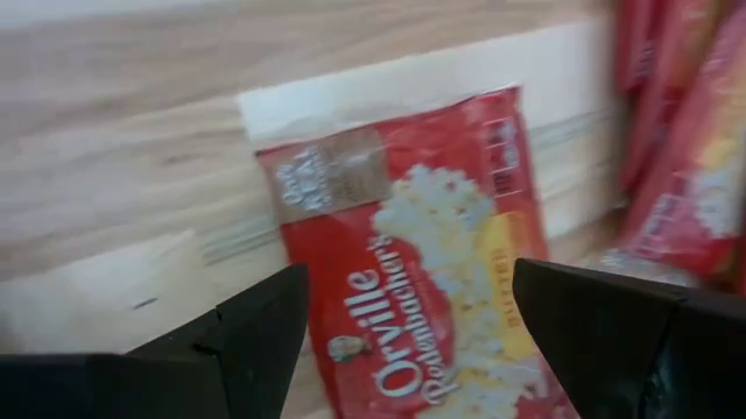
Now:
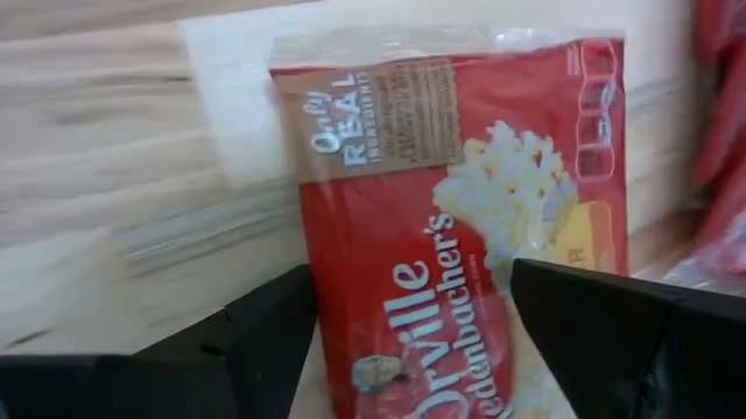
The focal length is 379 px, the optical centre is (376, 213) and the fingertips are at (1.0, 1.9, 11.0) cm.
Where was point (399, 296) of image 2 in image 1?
[355, 295]
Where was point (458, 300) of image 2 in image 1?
[404, 296]
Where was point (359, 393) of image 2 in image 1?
[335, 362]
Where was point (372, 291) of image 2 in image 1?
[335, 293]
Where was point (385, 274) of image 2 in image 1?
[343, 280]
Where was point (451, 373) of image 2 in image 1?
[404, 347]
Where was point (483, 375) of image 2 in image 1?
[429, 348]
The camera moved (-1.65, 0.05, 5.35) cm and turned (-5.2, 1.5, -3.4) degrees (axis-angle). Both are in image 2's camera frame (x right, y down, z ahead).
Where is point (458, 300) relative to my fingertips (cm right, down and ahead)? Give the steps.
Match in image 1: (404, 296)
Lens distortion: small
Corrected for the turn = (404, 296) rotated by (5.2, -1.5, 3.4) degrees = (390, 262)
Disparity in x = 390 - 458 = -68 px
Pixels from centre = 390 - 376 = 14 px
Depth = (focal length * move right - pixels from centre * move ahead) / disparity = (379 * (-1.65) - 14 * 5.35) / (-68) = (-625.35 - 74.9) / (-68) = -700.25 / (-68) = 10.3 cm
Right of the camera = (x - centre x) * depth / focal length = (458 - 376) * 10.3 / 379 = 2.2 cm
Down from the camera = (y - centre y) * depth / focal length = (300 - 213) * 10.3 / 379 = 2.4 cm
Offset = (right, down, depth) - fingertips = (2.2, 2.4, 10.3) - (1.0, 1.9, 11.0) = (1.2, 0.5, -0.7) cm
If I closed now, would that point be between the fingertips? yes
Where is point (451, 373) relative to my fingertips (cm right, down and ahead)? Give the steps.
Match in image 1: (404, 347)
Lens distortion: small
Corrected for the turn = (404, 347) rotated by (5.2, -1.5, 3.4) degrees = (387, 310)
Disparity in x = 387 - 451 = -64 px
Pixels from centre = 387 - 376 = 11 px
Depth = (focal length * move right - pixels from centre * move ahead) / disparity = (379 * (-1.65) - 11 * 5.35) / (-64) = (-625.35 - 58.85) / (-64) = -684.2 / (-64) = 10.7 cm
Right of the camera = (x - centre x) * depth / focal length = (451 - 376) * 10.7 / 379 = 2.1 cm
Down from the camera = (y - centre y) * depth / focal length = (373 - 213) * 10.7 / 379 = 4.5 cm
Offset = (right, down, depth) - fingertips = (2.1, 4.5, 10.7) - (1.0, 1.9, 11.0) = (1.1, 2.6, -0.3) cm
If I closed now, would that point be between the fingertips? no
